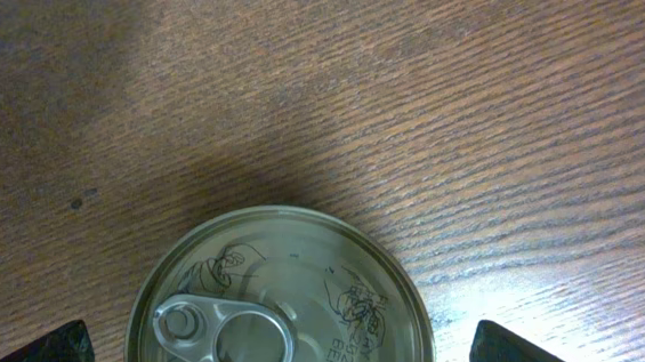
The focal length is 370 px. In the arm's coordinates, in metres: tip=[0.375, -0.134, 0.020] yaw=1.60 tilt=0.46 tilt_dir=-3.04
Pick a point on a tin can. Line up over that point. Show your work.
Tin can: pixel (280, 324)
Spot straight below the gripper: (282, 340)
Offset right in the picture ≈ 0.000 m
Offset up in the picture ≈ 0.004 m
Picture right, in the arm's axes = (cos(yaw), sin(yaw)) = (cos(1.60), sin(1.60)) = (-0.029, 1.000)
Picture up, in the arm's axes = (-sin(yaw), cos(yaw)) = (-1.000, -0.029)
Move = offset right × picture right + offset up × picture up = 0.000 × (-0.029, 1.000) + 0.004 × (-1.000, -0.029) = (-0.004, 0.000) m
Goal = tip + move = (0.375, -0.134) + (-0.004, 0.000) = (0.371, -0.134) m
Distance to move = √((-0.004)² + 0.000²) = 0.004 m
Lined up to begin with (within 0.02 m)? 0.004 < 0.02, so yes
